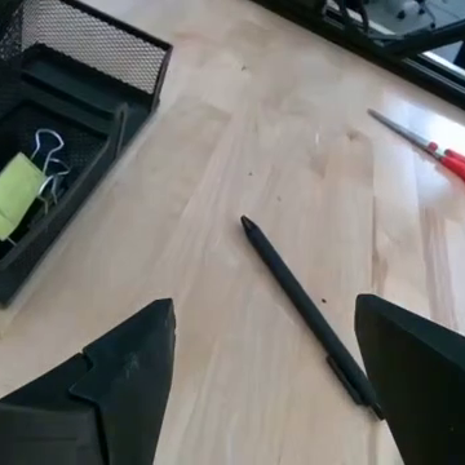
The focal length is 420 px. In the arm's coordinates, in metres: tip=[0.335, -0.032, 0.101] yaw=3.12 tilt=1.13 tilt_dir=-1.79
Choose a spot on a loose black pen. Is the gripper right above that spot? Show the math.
Loose black pen: at (306, 311)
Where the gripper would land: (157, 430)
Error right in the image: about 0.079 m
Error up in the image: about 0.073 m
Image right, in the arm's axes = (cos(yaw), sin(yaw)) = (cos(3.12), sin(3.12)) = (-1.000, 0.022)
Image up, in the arm's axes = (-sin(yaw), cos(yaw)) = (-0.022, -1.000)
Move = error right * image right + error up * image up = 0.079 * (-1.000, 0.022) + 0.073 * (-0.022, -1.000) = (-0.081, -0.071) m
Target = tip + move = (0.335, -0.032) + (-0.081, -0.071) = (0.254, -0.103) m
Distance to move = sqrt((-0.081)^2 + (-0.071)^2) = 0.108 m
Lined up (within 0.02 m)? 0.108 >= 0.02, so no
